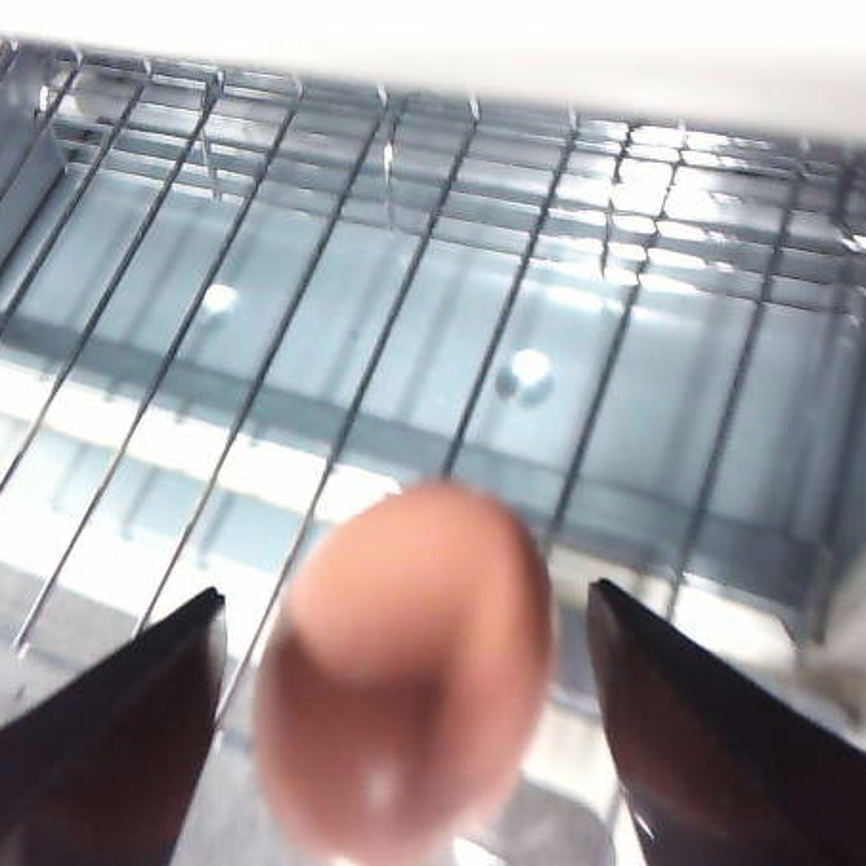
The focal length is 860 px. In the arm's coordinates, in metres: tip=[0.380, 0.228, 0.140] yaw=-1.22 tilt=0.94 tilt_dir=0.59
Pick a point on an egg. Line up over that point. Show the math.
Egg: pixel (410, 664)
Where the gripper would land: (412, 611)
Error right in the image: about 0.003 m
Error up in the image: about -0.010 m
Image right, in the arm's axes = (cos(yaw), sin(yaw)) = (cos(-1.22), sin(-1.22)) = (0.344, -0.939)
Image up, in the arm's axes = (-sin(yaw), cos(yaw)) = (0.939, 0.344)
Move = error right * image right + error up * image up = 0.003 * (0.344, -0.939) + (-0.010) * (0.939, 0.344) = (-0.008, -0.006) m
Target = tip + move = (0.380, 0.228) + (-0.008, -0.006) = (0.372, 0.222) m
Length of the move = sqrt((-0.008)^2 + (-0.006)^2) = 0.010 m
Lined up to begin with (within 0.02 m)? 0.010 < 0.02, so yes
